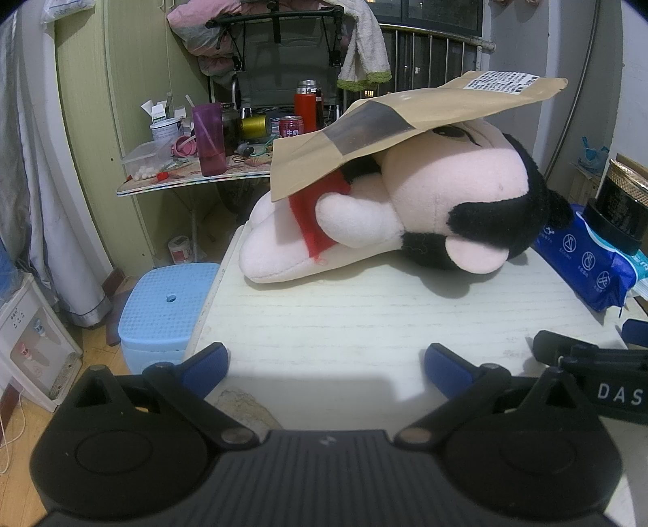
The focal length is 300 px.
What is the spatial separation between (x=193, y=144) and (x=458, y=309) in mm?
834

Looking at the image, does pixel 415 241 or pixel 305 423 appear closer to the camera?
pixel 305 423

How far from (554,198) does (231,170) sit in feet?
2.213

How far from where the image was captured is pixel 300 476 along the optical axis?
0.049 meters

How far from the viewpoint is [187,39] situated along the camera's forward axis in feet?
2.736

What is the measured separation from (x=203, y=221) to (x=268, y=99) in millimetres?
647

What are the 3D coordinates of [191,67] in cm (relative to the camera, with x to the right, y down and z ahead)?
(-61.1, -95.6, 101.7)

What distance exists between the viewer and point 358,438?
0.197 feet

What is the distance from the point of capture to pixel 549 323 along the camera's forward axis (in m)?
0.177

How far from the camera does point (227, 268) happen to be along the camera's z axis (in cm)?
23.3

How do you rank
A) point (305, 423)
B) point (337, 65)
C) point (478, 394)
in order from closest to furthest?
point (478, 394) → point (305, 423) → point (337, 65)

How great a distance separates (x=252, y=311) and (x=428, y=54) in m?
2.266

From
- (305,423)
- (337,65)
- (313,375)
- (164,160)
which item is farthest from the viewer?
(337,65)

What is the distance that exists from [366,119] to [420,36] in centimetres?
218.5

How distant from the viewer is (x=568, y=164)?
4.030 feet

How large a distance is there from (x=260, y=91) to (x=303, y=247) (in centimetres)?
125.8

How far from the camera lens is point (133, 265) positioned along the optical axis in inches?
41.71

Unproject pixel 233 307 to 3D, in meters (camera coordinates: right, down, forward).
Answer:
(-0.064, 0.019, 0.199)

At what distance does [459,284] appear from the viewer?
8.39 inches

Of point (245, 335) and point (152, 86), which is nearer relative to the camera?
point (245, 335)

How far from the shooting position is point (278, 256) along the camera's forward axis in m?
0.190

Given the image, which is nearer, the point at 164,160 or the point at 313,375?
the point at 313,375

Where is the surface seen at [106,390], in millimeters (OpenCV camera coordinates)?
(-65, 33, 67)
